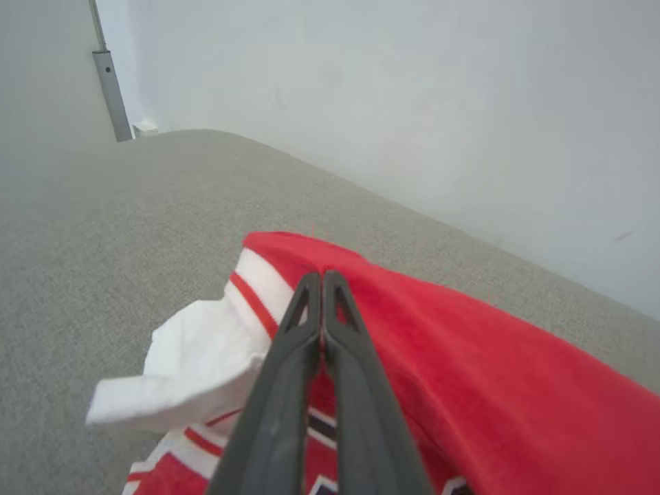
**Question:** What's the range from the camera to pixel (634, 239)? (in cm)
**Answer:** I'd estimate 36.5 cm.

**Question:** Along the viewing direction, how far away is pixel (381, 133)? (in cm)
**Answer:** I'd say 52.7 cm.

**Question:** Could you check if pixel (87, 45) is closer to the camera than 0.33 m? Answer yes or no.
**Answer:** no

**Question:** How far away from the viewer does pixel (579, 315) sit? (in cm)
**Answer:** Its depth is about 23.5 cm.

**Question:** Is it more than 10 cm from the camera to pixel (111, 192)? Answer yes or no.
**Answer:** yes

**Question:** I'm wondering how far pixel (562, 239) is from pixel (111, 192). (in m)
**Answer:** Just about 0.511 m.

